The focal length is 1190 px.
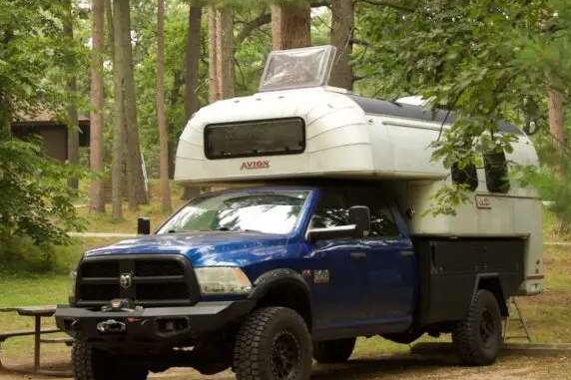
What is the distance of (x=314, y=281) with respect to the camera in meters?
11.1

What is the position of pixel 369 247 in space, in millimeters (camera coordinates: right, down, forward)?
(852, 584, 12009)

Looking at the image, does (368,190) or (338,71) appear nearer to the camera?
(368,190)

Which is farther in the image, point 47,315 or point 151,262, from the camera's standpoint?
point 47,315

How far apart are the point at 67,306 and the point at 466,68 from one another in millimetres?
4462

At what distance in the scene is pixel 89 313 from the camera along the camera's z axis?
404 inches

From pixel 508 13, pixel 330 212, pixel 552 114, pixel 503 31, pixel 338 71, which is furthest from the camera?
pixel 552 114

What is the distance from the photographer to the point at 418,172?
41.7ft

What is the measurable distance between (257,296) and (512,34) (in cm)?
432

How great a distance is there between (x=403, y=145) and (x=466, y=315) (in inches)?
89.2

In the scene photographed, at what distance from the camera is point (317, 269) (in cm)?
1114

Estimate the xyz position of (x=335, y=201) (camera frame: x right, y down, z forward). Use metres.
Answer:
(0.51, 0.12, 11.98)

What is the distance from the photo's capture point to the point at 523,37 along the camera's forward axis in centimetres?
579

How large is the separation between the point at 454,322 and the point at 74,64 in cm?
1637

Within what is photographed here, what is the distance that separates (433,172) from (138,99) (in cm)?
5002

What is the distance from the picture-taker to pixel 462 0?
37.6 feet

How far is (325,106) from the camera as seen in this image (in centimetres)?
1203

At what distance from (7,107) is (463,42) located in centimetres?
1778

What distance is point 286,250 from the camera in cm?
1085

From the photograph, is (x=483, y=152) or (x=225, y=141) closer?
(x=483, y=152)

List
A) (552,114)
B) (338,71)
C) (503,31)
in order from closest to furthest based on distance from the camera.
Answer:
(503,31), (338,71), (552,114)

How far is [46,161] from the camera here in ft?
86.4

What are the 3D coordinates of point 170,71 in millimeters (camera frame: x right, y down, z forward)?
(-5585, -5758, 57552)
